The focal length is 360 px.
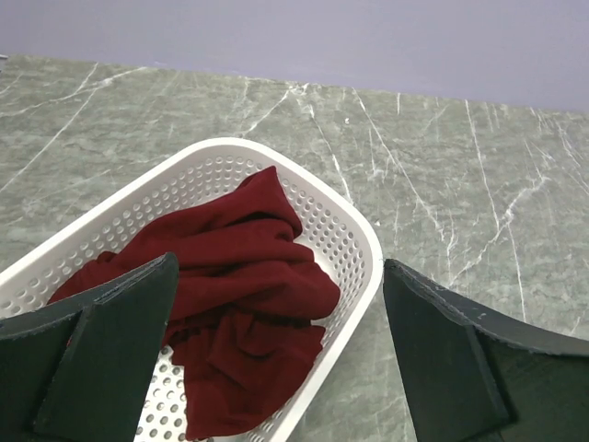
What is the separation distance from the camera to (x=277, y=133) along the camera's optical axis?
21.25 inches

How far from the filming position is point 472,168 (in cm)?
59.7

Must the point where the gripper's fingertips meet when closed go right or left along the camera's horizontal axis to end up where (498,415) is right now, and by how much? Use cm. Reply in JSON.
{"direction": "right", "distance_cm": 4.4}

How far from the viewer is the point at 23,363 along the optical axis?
0.066 metres

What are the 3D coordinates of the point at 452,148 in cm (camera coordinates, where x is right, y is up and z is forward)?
(27.2, 12.8, 61.3)

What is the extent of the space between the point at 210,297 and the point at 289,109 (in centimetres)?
37.9

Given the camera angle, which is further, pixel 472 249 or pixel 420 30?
pixel 420 30

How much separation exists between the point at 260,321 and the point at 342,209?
0.467 feet

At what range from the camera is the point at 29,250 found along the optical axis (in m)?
0.370

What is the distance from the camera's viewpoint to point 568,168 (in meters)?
0.656

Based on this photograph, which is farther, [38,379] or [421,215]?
[421,215]

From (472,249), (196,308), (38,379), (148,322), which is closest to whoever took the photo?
(38,379)

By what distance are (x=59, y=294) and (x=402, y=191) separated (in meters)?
0.441

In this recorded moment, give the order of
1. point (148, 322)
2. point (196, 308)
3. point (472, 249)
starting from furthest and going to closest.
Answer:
point (472, 249) > point (196, 308) > point (148, 322)

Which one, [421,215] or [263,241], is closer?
[263,241]

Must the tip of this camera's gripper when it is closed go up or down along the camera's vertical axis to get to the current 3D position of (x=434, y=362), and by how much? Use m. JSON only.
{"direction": "down", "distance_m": 0.019}

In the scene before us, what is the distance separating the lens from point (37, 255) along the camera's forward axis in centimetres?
28.3

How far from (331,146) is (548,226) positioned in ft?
1.191

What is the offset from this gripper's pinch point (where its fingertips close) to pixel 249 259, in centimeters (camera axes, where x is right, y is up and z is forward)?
(-3.1, -1.3, 15.6)

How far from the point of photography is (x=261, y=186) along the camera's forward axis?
0.347 metres

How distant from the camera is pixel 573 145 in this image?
0.702 meters

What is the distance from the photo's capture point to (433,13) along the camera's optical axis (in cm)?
55.2

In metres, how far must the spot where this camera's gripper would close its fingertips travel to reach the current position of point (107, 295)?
0.068

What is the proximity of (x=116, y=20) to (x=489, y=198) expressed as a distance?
24.15 inches

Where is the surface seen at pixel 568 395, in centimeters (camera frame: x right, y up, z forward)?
(4.0, -2.5, 5.2)

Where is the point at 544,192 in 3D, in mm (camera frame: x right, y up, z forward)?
(425, 52, 602)

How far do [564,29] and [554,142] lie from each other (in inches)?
7.84
